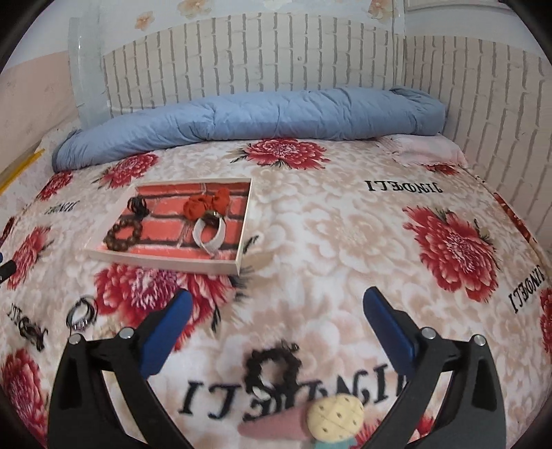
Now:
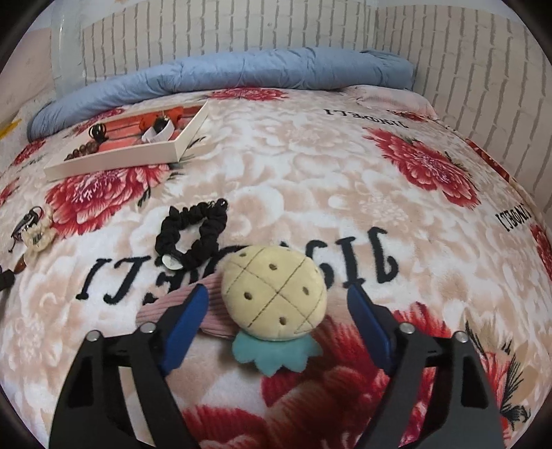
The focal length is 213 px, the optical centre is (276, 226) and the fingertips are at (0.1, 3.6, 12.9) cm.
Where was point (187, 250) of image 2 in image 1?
[271, 383]
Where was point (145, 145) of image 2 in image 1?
[204, 259]
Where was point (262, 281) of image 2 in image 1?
[332, 423]
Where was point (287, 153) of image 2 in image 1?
[340, 270]
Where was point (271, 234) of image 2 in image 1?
[330, 370]
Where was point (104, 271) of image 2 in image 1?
[201, 394]
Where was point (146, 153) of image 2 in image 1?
[206, 267]
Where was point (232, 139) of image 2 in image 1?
[287, 249]
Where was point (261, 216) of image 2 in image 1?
[323, 352]
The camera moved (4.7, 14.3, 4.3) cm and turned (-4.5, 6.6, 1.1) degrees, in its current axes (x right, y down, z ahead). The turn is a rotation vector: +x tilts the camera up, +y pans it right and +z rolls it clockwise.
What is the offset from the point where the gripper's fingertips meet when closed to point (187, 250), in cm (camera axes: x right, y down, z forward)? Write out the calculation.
Same point in image 1: (271, 383)
Lens distortion: too large to triangulate
Depth ~ 15.2 cm
Right of the camera ~ -6.8 cm
Down from the camera ~ 1.9 cm
Offset = (right, down, depth) - fingertips = (-6.8, 1.9, 15.2) - (0.1, 3.6, 12.9) = (-6.9, -1.7, 2.3) cm
Would closing now pinch that exact spot? no
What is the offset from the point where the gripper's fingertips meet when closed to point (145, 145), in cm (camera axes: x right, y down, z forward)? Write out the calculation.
Same point in image 1: (204, 259)
Lens distortion: too large to triangulate
Depth ~ 24.0 cm
Right of the camera ~ -18.4 cm
Down from the camera ~ -11.3 cm
Offset = (right, down, depth) - fingertips = (-18.4, -11.3, 24.0) - (0.1, 3.6, 12.9) = (-18.5, -14.9, 11.1) cm
Would closing now pinch that exact spot? no
